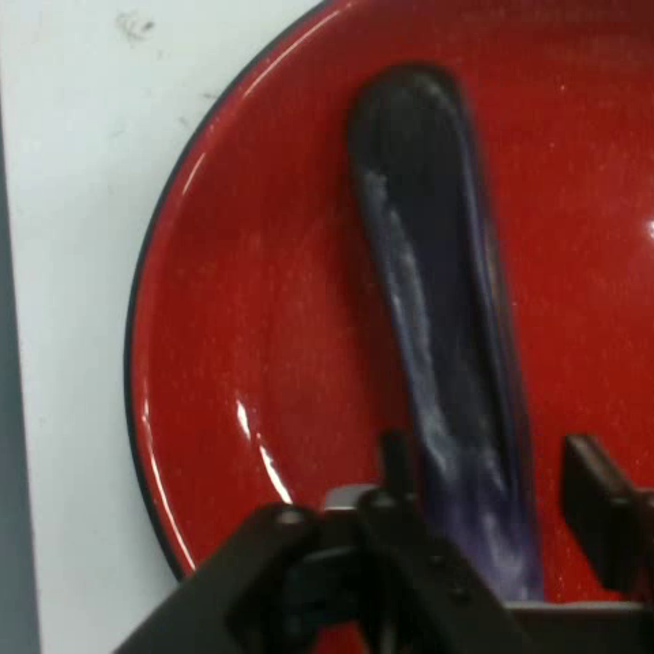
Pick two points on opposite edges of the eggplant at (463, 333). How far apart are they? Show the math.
True size ~ 3.4 cm
Opposite edges: (397, 348), (512, 323)
Apparent size = sqrt((512 - 397)**2 + (348 - 323)**2) = 118 px
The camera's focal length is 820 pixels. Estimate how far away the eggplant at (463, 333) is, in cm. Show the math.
Distance from the camera = focal length * true size / apparent size = 820 * 3.4 / 118 = 23.6 cm
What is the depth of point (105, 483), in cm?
26.0
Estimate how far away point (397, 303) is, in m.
0.241
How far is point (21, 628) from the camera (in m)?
0.256
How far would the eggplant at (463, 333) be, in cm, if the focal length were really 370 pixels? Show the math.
Distance from the camera = focal length * true size / apparent size = 370 * 3.4 / 118 = 10.7 cm
